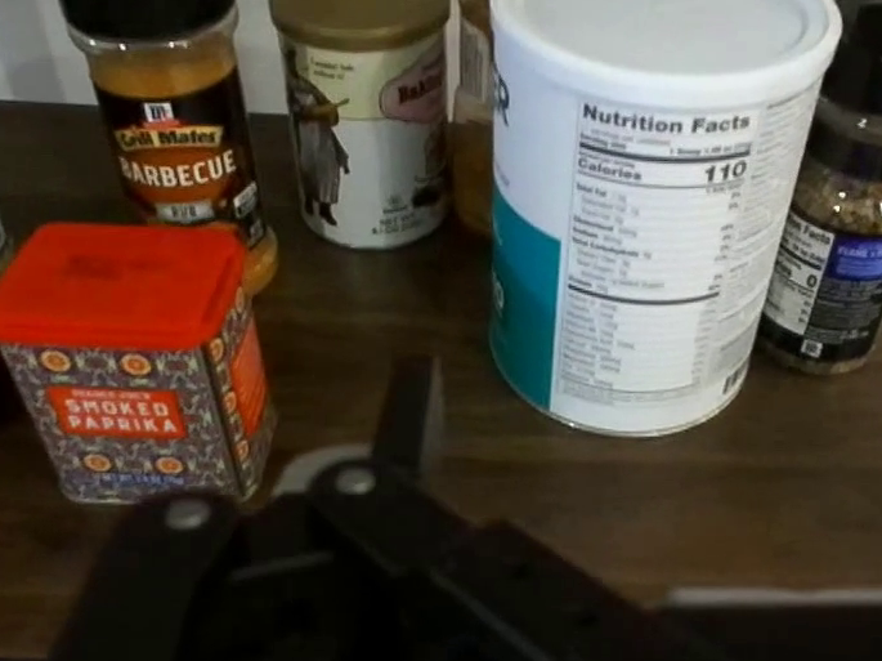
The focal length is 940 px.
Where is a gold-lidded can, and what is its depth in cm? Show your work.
Pixel: (357, 10)
Opposite edges: (287, 104), (446, 104)
Size in pixels = 446 − 287 = 159 px
Actual size ≈ 6.3 cm
Distance = focal length × actual size ÷ size in pixels = 940 × 6.3 ÷ 159 = 37.2 cm
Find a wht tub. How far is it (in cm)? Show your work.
Pixel: (666, 36)
Opposite edges: (494, 142), (782, 221)
Size in pixels = √((782 − 494)² + (221 − 142)²) = 299 px
Actual size ≈ 9.3 cm
Distance = focal length × actual size ÷ size in pixels = 940 × 9.3 ÷ 299 = 29.2 cm
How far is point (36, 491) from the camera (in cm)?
30.9
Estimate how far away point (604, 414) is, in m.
0.332
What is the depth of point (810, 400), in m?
0.357
